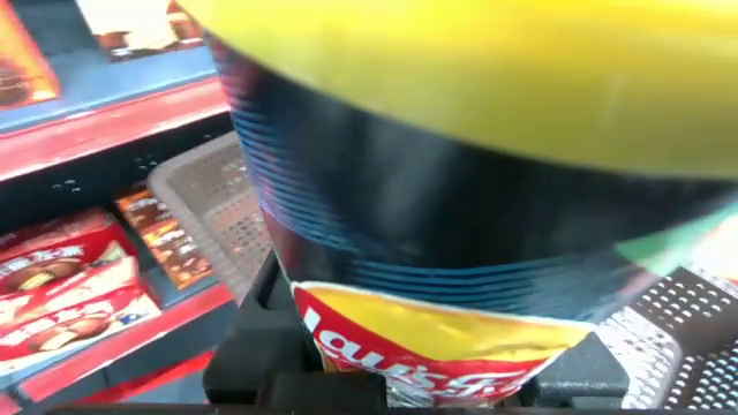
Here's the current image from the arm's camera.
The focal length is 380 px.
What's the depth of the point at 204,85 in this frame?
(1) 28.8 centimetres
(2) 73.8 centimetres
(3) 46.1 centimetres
(3)
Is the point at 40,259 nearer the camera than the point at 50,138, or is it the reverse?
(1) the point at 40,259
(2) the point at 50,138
(2)
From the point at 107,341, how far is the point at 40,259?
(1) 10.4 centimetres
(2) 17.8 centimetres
(2)
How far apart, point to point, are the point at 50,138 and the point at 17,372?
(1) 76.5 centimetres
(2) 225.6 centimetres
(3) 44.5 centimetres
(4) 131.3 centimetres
(3)
